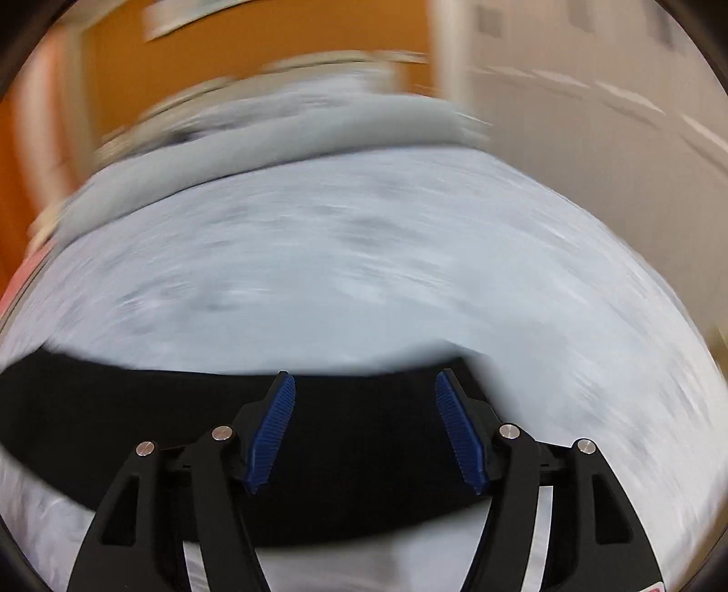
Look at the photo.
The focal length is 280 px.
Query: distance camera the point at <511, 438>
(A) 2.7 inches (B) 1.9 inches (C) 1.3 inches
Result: A
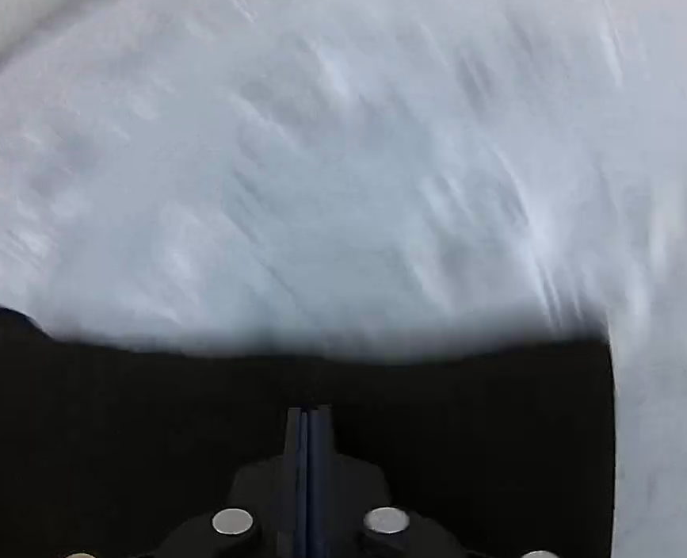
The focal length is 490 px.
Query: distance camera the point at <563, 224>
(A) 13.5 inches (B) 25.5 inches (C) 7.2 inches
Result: C
